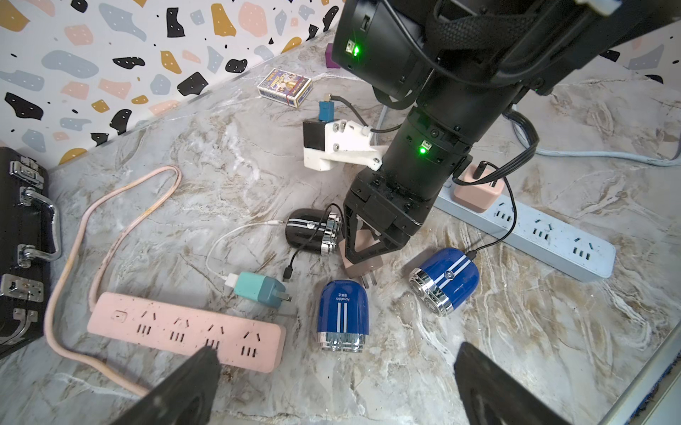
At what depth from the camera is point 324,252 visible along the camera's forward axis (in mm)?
295

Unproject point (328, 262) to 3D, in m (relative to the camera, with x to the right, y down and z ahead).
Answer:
(-0.010, 0.051, 0.312)

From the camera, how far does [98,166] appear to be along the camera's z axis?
0.411 meters

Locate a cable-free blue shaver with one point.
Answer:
(342,316)

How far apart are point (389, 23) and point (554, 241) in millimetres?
290

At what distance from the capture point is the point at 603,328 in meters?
0.257

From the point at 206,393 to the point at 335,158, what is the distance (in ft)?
0.615

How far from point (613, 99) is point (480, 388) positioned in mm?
577

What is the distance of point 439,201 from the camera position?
31.8 centimetres

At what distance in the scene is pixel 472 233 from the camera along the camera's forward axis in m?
0.313

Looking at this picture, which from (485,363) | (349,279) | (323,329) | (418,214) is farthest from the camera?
(349,279)

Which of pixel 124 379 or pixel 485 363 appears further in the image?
pixel 124 379

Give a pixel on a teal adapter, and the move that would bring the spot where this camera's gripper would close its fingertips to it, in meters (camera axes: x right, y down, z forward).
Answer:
[258, 290], offset (-0.085, 0.021, 0.166)

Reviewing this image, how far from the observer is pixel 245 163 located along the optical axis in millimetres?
394

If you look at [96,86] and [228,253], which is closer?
[228,253]

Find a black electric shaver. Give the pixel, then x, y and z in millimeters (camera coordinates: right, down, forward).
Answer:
(313, 229), at (-28, 10, 296)

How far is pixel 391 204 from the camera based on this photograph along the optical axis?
19.1 cm

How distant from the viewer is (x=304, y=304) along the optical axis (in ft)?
0.955

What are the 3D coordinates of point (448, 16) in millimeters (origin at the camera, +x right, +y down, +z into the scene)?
(59, -101, 125)

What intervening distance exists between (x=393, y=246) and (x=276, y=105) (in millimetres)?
366

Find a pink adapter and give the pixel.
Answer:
(363, 266)
